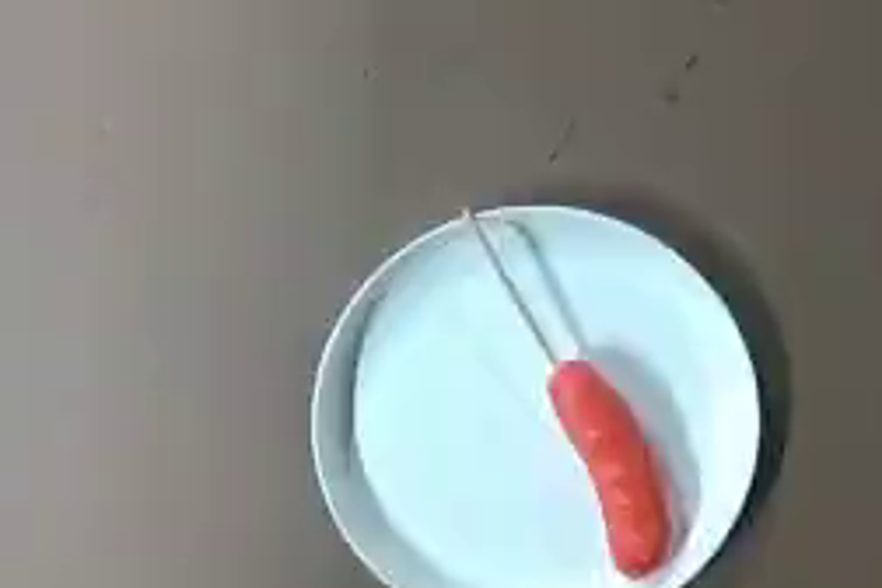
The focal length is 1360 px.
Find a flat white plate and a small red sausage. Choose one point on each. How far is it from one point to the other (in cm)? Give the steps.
Flat white plate: pixel (435, 491), depth: about 57.9 cm
Small red sausage: pixel (610, 460), depth: about 54.7 cm
Gap across the image: about 7.1 cm
Depth gap = 57.9 - 54.7 = 3.2 cm
Distance = sqrt(gap across the image^2 + depth gap^2) = sqrt(7.1^2 + 3.2^2) = 7.8 cm
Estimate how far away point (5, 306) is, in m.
0.586
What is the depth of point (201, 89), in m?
0.563
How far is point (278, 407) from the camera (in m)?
0.583
